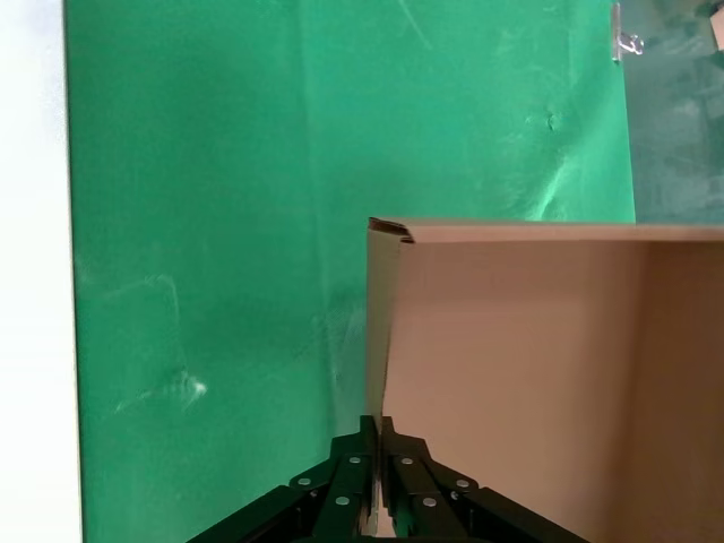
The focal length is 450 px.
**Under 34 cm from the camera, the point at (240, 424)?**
Yes

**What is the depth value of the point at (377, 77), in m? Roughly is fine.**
Approximately 0.30 m

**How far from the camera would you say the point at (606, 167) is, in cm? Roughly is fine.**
Approximately 48 cm

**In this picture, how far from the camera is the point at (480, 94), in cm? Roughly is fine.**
Approximately 37 cm

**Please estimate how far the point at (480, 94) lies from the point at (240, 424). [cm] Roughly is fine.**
Approximately 31 cm

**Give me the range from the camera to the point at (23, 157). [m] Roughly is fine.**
Approximately 0.18 m

